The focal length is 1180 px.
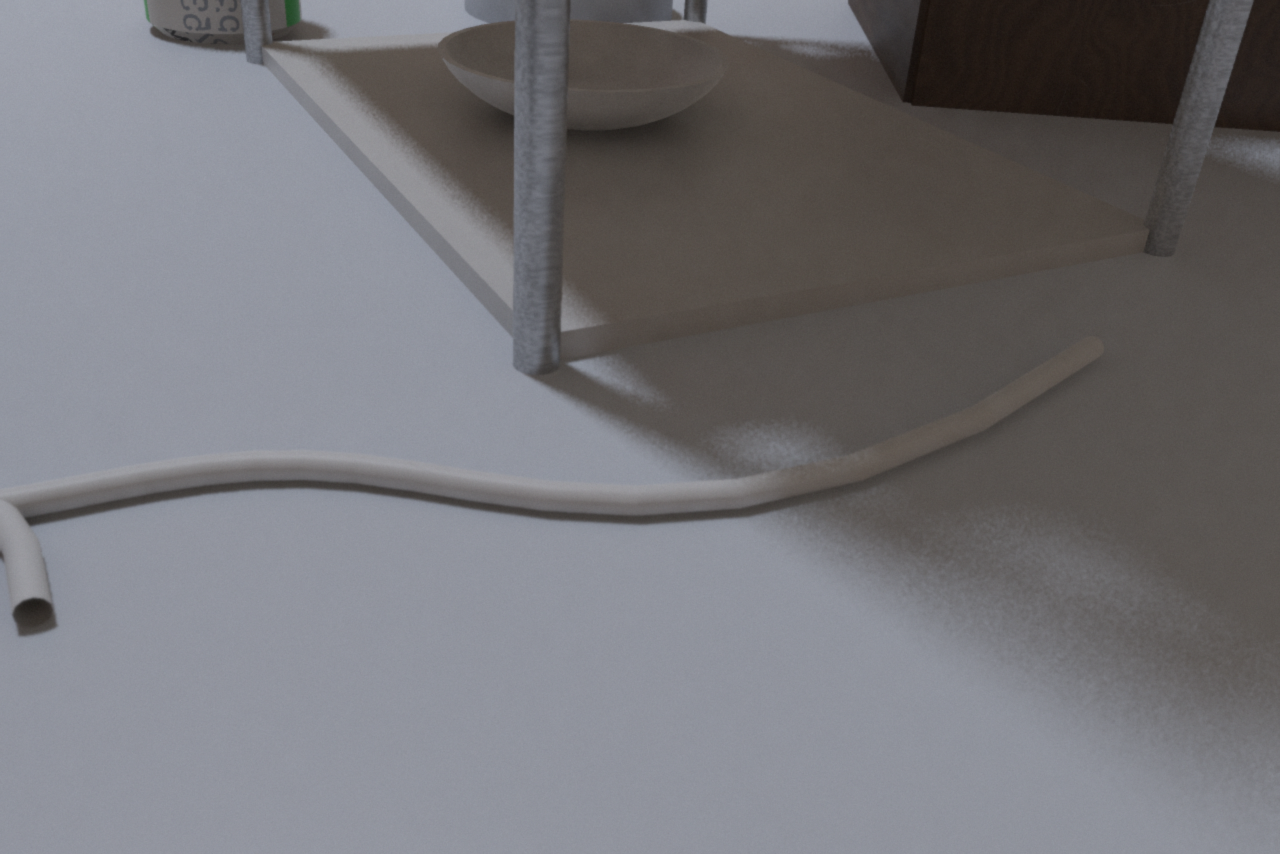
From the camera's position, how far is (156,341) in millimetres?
298

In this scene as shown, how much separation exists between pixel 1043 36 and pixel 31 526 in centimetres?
45.1

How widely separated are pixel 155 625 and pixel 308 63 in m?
0.35

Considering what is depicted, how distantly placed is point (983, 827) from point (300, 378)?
186 mm

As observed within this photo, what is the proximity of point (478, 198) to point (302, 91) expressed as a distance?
139mm

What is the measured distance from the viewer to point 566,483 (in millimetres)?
243

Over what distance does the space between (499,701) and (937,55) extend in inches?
16.34

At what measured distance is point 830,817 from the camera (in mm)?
180

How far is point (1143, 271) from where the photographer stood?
1.242 feet

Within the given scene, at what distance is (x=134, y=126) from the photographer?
441 mm

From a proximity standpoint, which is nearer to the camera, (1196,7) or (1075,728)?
(1075,728)

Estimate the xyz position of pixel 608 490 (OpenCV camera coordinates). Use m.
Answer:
(-0.006, 0.013, 0.242)

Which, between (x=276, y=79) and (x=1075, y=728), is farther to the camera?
(x=276, y=79)

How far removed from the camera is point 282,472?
245mm

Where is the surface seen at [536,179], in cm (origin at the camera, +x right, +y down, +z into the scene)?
(-2.3, -5.6, 26.9)

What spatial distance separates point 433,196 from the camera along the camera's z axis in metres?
0.38

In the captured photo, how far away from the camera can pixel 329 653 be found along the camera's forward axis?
8.05 inches

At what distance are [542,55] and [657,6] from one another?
0.40 m

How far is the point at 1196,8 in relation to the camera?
0.51m

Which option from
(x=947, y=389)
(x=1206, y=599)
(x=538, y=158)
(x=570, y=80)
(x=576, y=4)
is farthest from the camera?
(x=576, y=4)

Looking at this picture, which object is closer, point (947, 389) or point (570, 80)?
point (947, 389)

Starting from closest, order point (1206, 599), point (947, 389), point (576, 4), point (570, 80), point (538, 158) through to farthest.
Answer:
point (1206, 599), point (538, 158), point (947, 389), point (570, 80), point (576, 4)

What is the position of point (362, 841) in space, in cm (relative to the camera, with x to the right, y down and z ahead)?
(-4.0, 6.0, 17.1)
